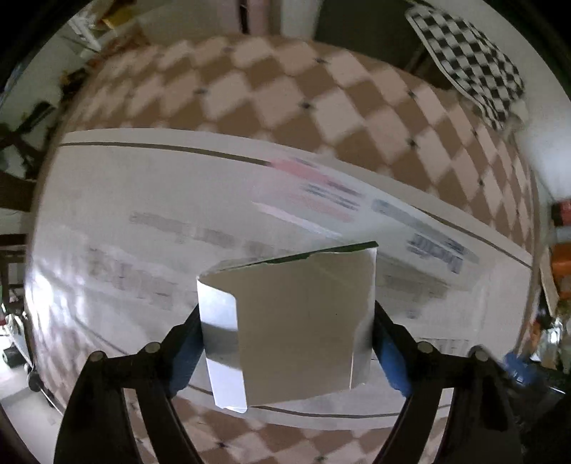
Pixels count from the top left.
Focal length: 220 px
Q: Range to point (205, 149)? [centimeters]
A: About 18.2 centimeters.
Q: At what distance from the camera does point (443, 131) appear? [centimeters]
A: The camera is 19.8 centimeters from point (443, 131).
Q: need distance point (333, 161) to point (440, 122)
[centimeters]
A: Just about 17.7 centimeters.
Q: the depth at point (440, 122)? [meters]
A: 0.199 meters from the camera.
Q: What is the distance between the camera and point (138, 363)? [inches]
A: 2.4 inches, roughly.
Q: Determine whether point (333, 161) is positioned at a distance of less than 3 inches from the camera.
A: Nope.
